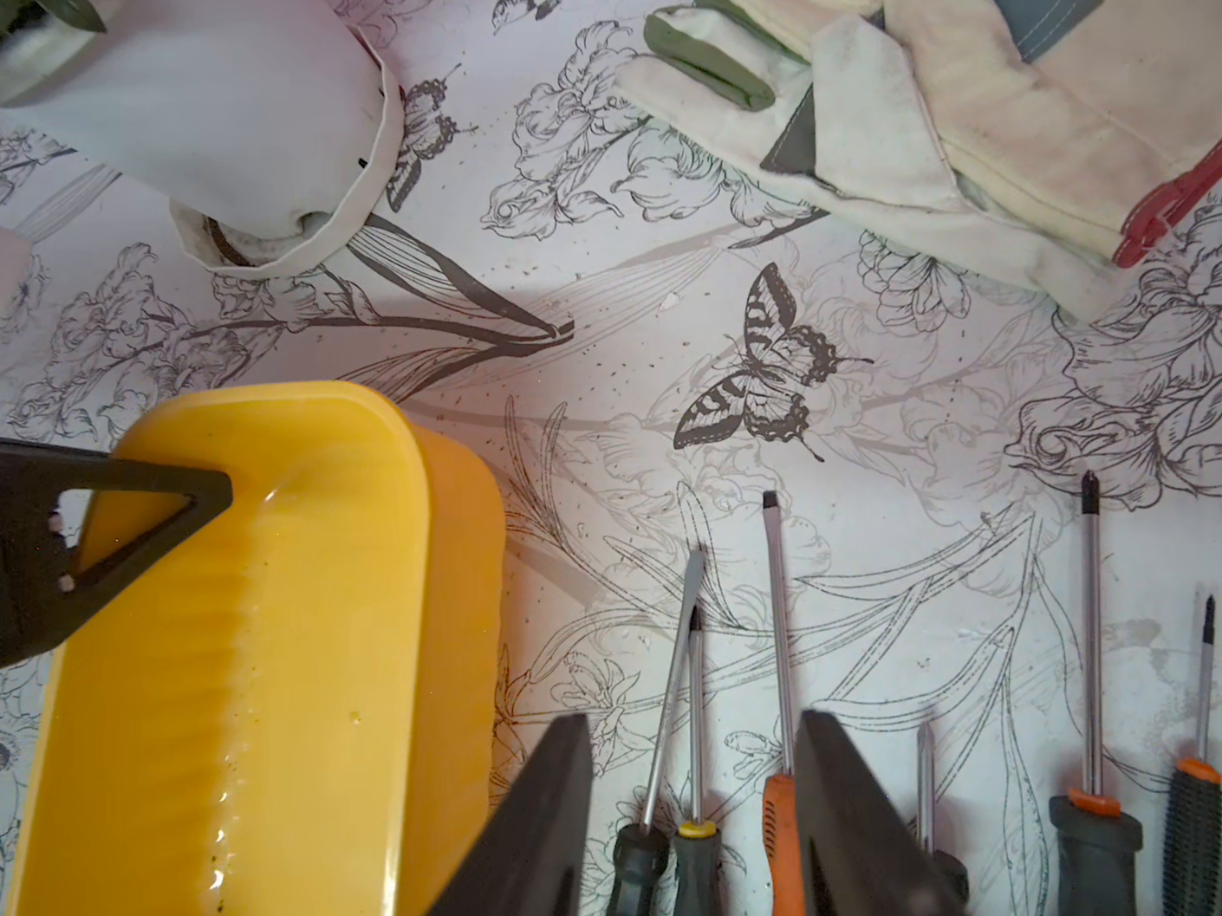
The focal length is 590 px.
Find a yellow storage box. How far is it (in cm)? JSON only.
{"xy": [263, 761], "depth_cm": 27.3}
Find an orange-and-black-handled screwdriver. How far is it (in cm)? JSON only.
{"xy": [1192, 797], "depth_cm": 18.6}
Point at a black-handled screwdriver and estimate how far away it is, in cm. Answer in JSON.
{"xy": [696, 887], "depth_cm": 21.1}
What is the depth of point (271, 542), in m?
0.285
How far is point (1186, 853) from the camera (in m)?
0.183
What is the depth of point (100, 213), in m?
0.423
